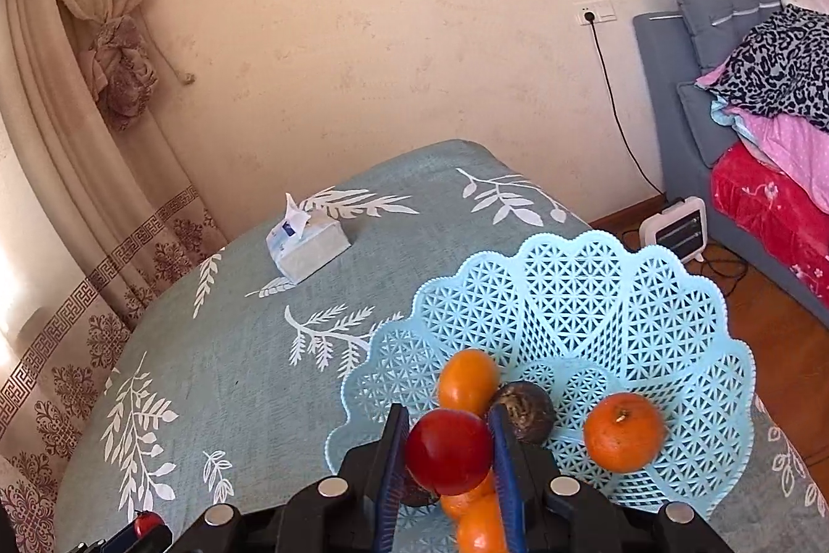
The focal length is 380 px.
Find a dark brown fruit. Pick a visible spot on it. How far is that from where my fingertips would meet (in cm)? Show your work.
Where the fingertips would meet: pixel (448, 426), depth ≈ 12.9 cm
Dark brown fruit: pixel (526, 410), depth ≈ 18.7 cm
Ahead = object depth − fingertip depth = 18.7 − 12.9 = 5.8 cm
Right of the fingertips ≈ 4.0 cm
Down from the fingertips ≈ 0.9 cm
Distance = √(ahead² + right² + down²) = √(5.8² + 4.0² + 0.9²) = 7.1 cm
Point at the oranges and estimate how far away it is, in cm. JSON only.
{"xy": [624, 431], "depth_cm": 14.8}
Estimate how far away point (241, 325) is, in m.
0.43
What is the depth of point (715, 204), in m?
1.07
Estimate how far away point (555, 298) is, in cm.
23.7
